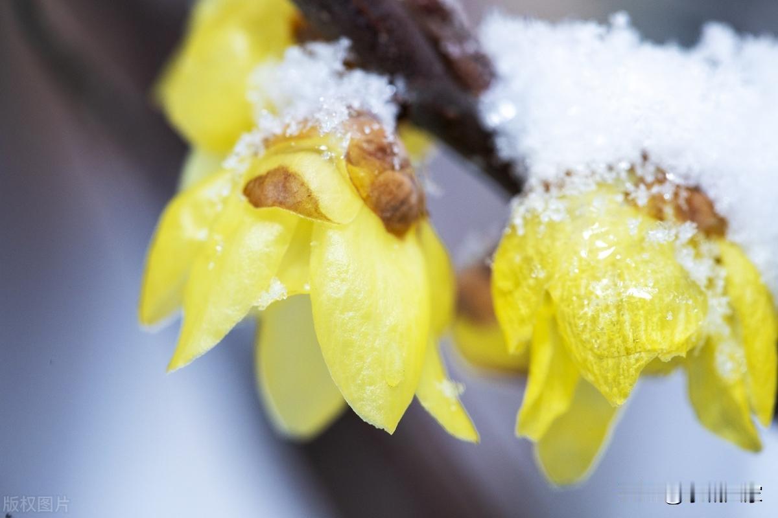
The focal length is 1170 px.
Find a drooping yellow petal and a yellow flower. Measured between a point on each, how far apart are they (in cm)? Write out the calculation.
Drooping yellow petal: pixel (371, 314), depth ≈ 5.9 cm
Yellow flower: pixel (315, 278), depth ≈ 5.9 cm
Offset in the image plane ≈ 0.3 cm
Depth offset = 5.9 - 5.9 = 0.0 cm
Distance = √(offset in the image plane² + depth offset²) = √(0.3² + 0.0²) = 0.3 cm
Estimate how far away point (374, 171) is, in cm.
6.2
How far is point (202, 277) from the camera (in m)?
0.062
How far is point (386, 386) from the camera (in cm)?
5.9
